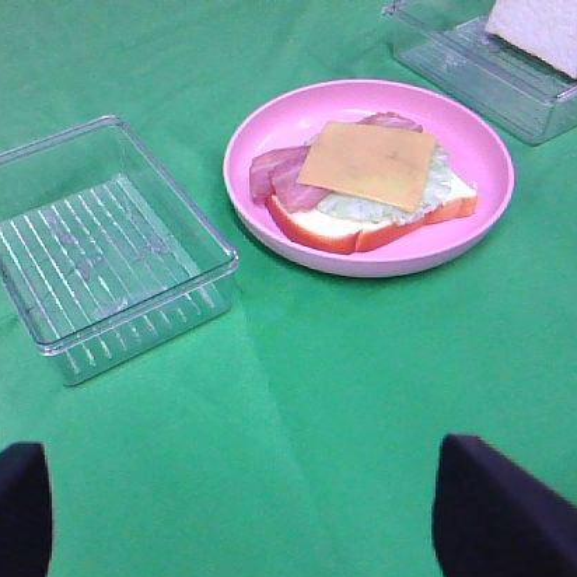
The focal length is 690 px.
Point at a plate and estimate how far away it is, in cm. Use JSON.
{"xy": [293, 118], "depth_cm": 57.3}
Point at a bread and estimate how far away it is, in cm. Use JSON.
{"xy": [560, 31], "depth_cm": 60.9}
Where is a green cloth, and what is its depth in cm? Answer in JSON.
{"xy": [244, 472], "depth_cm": 38.7}
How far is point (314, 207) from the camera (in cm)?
49.3
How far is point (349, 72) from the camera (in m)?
0.648
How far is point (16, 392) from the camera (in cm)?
43.0
